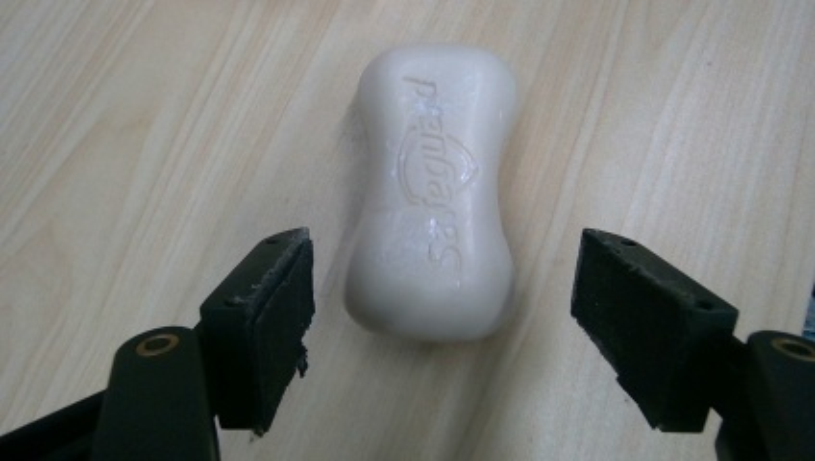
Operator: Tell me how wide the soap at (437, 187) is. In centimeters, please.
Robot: I'd estimate 4.1 centimeters.
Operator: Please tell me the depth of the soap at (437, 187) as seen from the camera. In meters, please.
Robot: Roughly 0.116 meters from the viewpoint.
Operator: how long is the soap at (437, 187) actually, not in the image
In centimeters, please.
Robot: It's 8.9 centimeters long.
